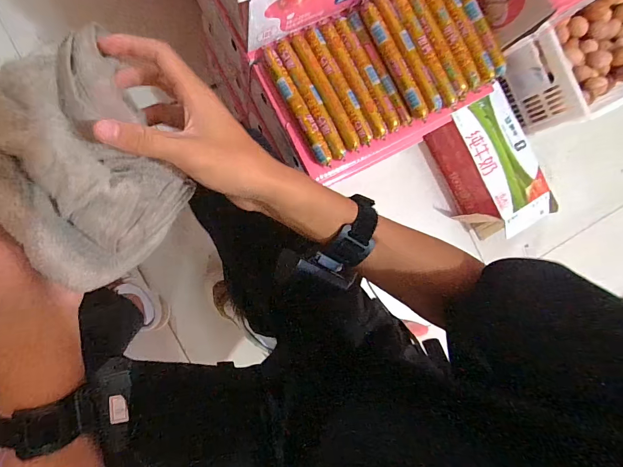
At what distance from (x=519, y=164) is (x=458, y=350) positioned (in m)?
0.67

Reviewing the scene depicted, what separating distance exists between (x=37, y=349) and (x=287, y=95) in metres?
0.42

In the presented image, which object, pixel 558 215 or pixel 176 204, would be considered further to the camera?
pixel 558 215

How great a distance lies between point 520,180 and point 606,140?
1.530ft

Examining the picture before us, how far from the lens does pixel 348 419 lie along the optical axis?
1.505ft

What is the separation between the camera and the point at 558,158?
1.17 m

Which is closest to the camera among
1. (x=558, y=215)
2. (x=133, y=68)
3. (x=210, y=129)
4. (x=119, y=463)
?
(x=210, y=129)

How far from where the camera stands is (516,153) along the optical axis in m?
0.90

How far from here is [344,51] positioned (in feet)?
1.74

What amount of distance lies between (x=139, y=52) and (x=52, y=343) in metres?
0.23

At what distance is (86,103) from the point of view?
24.5cm

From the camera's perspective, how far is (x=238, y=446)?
1.484ft

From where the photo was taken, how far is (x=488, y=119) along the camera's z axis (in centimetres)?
89.0

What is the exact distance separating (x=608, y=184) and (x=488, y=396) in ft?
3.78

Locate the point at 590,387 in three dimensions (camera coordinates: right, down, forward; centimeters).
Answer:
(21.9, 12.2, 29.2)

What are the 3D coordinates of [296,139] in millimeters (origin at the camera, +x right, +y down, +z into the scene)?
(-24, -142, 536)

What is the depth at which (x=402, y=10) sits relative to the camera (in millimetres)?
534

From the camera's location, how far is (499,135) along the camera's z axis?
889mm

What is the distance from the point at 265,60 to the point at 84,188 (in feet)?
1.21

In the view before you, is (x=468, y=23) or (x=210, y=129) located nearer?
(x=210, y=129)

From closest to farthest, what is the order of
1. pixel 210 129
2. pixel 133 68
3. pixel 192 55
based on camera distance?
pixel 210 129
pixel 133 68
pixel 192 55

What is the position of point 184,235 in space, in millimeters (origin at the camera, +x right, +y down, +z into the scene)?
(-307, 4, 832)
